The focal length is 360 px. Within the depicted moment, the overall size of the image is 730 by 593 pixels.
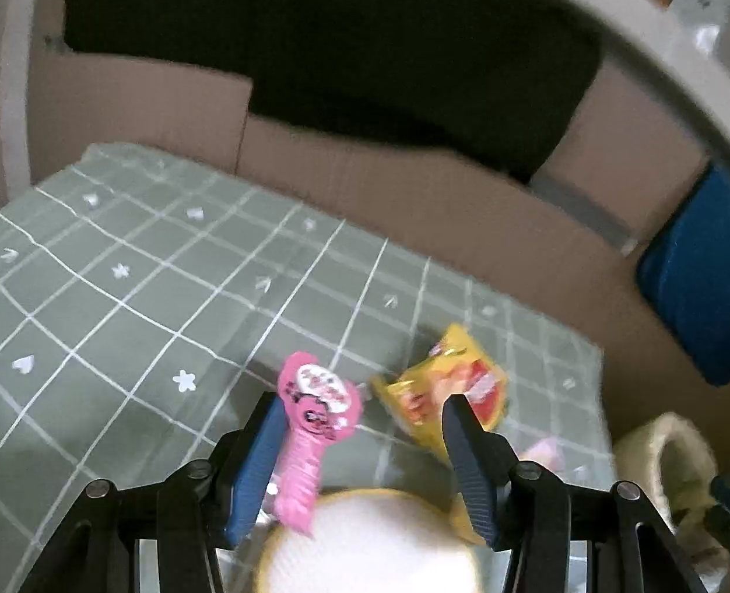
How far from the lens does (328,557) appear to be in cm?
11.7

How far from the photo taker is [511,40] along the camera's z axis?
0.22m

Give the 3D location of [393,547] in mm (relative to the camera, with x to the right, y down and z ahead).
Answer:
(13, 110, 129)

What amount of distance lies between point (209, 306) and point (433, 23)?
277 mm

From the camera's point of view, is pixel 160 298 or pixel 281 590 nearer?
pixel 281 590

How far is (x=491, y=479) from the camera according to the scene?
6.8 cm

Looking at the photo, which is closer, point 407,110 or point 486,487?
point 486,487

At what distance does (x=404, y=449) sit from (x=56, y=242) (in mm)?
285

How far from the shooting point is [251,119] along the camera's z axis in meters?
0.32

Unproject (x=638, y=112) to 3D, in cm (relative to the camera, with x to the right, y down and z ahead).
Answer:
(25.2, -17.1, 22.6)

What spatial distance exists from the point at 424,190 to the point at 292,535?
0.983 feet

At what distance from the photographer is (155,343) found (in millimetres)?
179

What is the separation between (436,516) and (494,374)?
0.12 m

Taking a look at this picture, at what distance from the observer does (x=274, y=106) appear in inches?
12.02

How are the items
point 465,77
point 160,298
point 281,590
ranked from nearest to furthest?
point 281,590
point 160,298
point 465,77

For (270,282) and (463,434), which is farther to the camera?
(270,282)

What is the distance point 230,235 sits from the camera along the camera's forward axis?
275 millimetres

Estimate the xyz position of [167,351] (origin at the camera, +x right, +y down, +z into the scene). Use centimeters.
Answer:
(-11.1, 3.1, 17.8)

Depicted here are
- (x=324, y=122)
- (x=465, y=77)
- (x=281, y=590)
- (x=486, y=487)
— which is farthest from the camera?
(x=324, y=122)

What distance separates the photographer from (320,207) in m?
0.36

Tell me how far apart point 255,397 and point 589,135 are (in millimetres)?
339

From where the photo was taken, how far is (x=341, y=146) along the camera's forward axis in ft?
1.05

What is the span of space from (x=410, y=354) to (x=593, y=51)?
303 millimetres
